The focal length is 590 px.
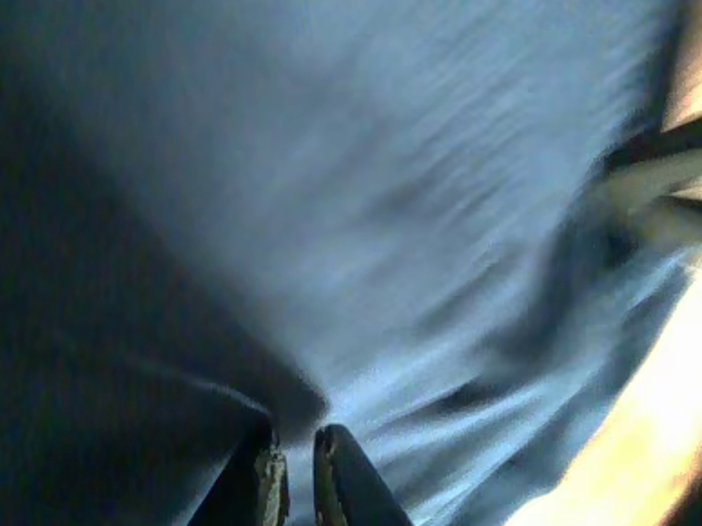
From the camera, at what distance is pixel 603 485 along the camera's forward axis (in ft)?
0.911

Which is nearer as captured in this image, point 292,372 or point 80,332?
point 80,332

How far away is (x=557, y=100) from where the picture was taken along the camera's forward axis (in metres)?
0.170

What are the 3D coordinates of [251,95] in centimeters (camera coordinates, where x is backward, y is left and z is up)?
(-10.3, 1.8, 3.0)

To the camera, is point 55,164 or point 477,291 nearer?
point 55,164

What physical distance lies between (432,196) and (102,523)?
0.318 feet

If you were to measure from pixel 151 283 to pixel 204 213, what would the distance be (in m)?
0.015

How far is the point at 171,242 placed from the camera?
0.100 metres

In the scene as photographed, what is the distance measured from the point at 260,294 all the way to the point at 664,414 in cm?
26.6

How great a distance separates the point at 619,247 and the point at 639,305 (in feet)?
0.102

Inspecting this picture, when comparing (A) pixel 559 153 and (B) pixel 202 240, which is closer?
(B) pixel 202 240

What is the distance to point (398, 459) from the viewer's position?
0.509ft

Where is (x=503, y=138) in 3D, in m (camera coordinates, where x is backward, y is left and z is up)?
(-0.156, -0.039, 0.032)

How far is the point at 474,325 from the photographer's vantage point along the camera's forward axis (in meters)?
0.162

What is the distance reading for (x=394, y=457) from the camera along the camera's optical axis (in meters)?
0.154

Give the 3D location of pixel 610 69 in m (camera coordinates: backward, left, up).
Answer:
(-0.185, -0.079, 0.059)

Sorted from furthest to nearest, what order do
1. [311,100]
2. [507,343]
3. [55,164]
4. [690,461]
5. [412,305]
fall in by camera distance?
[690,461] → [507,343] → [412,305] → [311,100] → [55,164]

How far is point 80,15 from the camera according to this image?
8.0 centimetres

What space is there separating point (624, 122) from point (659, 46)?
0.096 ft

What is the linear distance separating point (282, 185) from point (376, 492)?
0.199 ft

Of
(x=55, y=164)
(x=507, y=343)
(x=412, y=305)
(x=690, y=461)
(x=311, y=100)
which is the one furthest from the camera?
(x=690, y=461)

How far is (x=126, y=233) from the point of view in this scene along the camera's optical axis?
0.094 m

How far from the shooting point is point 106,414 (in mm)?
99
